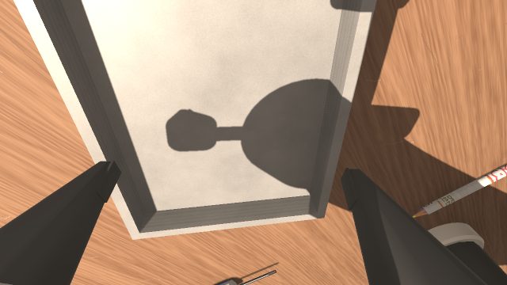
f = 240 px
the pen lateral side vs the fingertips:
right
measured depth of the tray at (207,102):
16.2 cm
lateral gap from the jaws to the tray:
left by 2.1 cm
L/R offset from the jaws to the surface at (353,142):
right by 9.2 cm
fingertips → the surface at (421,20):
15.0 cm
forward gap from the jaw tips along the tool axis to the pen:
7.1 cm
